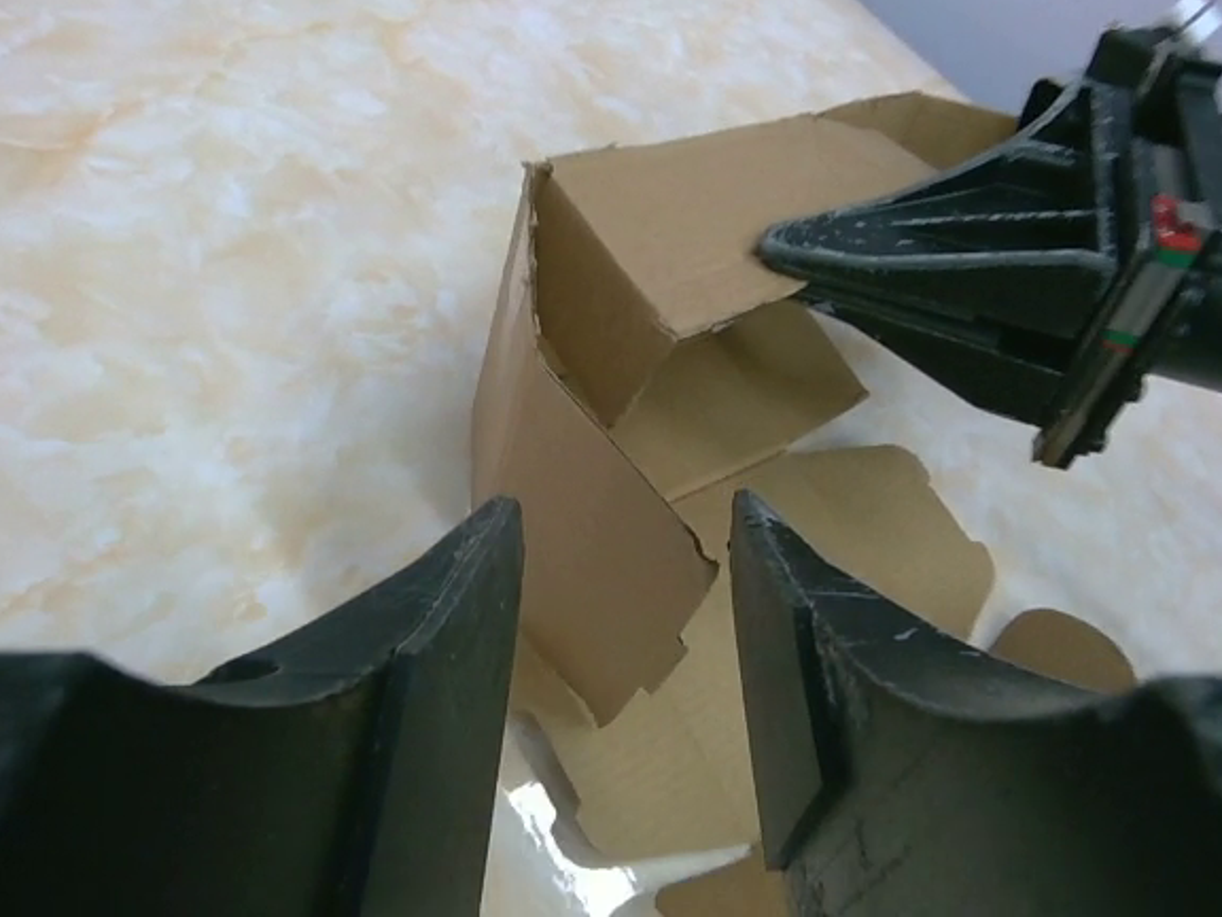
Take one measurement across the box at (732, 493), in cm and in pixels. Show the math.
True span ≈ 20.4 cm
Edges: (718, 848), (748, 129)
Span in the image = √((748 − 718)² + (848 − 129)²) = 720 px
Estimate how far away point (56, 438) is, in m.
0.225
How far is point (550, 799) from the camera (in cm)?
21.8
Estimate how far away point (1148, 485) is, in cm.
39.5
